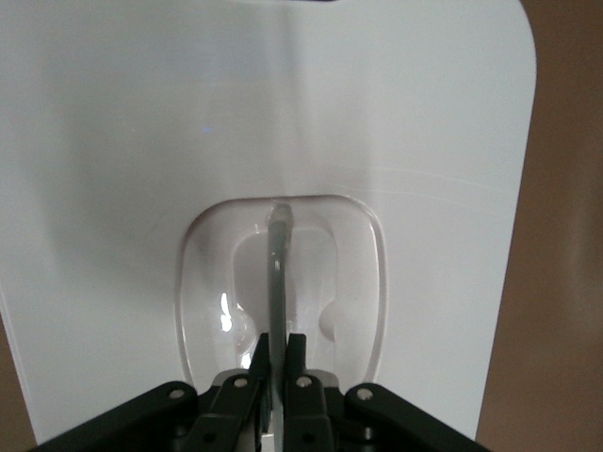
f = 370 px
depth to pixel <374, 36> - 14 cm
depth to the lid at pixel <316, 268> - 17 cm
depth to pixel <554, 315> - 43 cm
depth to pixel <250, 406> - 11 cm
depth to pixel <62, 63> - 13 cm
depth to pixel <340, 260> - 17 cm
